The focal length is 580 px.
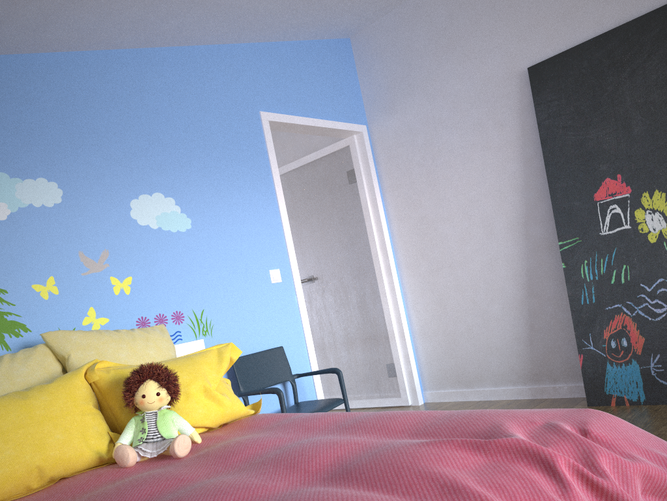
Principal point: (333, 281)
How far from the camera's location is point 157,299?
292cm

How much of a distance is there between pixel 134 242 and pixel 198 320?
52 cm

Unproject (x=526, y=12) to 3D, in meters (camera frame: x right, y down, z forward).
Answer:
(1.16, -1.62, 3.48)

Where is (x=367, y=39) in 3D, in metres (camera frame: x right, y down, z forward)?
(0.26, -1.81, 4.31)

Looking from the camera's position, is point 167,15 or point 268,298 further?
point 268,298

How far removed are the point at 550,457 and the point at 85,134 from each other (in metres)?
2.54

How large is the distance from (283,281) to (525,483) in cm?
251

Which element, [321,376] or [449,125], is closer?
[449,125]

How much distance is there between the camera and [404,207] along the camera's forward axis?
425 centimetres

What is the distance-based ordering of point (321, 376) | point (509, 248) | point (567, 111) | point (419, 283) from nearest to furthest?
1. point (567, 111)
2. point (509, 248)
3. point (419, 283)
4. point (321, 376)

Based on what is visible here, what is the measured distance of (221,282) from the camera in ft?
10.5

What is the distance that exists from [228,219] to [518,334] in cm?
198

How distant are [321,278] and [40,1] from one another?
287 centimetres

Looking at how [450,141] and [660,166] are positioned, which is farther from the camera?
[450,141]

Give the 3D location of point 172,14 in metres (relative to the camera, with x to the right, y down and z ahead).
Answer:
(-0.79, -1.31, 2.82)

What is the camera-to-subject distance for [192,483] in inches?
58.9

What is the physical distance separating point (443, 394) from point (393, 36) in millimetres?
2607

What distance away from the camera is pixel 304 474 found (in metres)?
1.39

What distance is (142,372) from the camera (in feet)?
6.38

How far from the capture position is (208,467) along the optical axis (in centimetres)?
164

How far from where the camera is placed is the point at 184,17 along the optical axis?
115 inches

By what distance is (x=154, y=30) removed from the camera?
2.94 meters

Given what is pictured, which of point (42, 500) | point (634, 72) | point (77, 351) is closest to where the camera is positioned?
point (42, 500)
